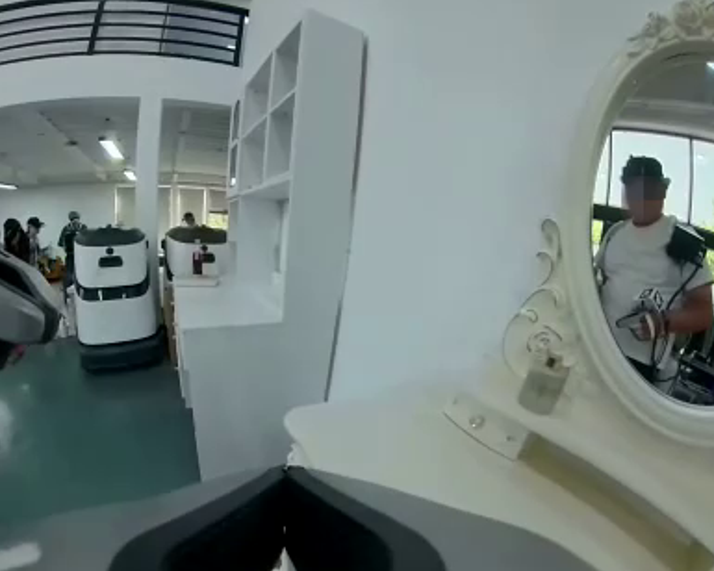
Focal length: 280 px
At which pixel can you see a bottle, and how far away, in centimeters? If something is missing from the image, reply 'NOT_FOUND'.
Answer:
(548, 380), 44 centimetres
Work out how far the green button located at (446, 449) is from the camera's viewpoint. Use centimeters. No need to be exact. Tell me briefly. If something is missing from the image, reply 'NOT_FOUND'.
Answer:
NOT_FOUND
